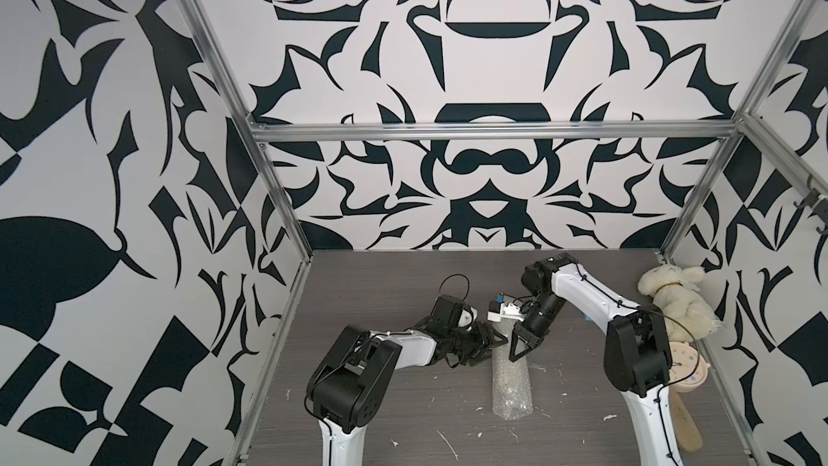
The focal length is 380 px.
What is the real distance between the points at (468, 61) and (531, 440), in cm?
85.2
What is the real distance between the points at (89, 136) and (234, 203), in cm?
35.2
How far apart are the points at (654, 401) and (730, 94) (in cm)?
76.6
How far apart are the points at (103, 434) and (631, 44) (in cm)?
119.8
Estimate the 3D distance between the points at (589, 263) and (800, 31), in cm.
69.5
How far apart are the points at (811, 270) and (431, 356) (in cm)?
76.5
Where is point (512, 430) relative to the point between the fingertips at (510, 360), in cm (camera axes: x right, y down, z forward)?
0.2, 15.6, -1.8
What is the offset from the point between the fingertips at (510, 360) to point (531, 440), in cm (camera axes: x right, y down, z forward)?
4.3, 17.4, -3.1
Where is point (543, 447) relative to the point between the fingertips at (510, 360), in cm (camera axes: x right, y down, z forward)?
6.9, 18.7, -3.8
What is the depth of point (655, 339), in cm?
61.1
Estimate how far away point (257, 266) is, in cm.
101.2
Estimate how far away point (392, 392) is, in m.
0.572
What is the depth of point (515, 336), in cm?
86.3
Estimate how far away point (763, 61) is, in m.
0.841
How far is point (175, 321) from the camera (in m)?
0.730
